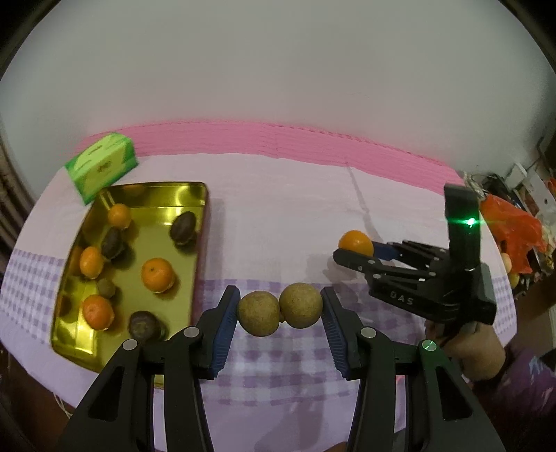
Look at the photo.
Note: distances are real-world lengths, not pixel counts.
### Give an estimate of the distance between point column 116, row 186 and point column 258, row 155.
25.7 cm

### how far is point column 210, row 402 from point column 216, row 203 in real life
25.5 cm

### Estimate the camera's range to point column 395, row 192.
39.2 cm

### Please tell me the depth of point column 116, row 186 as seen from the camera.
23.1 cm

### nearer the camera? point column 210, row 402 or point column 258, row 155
point column 210, row 402

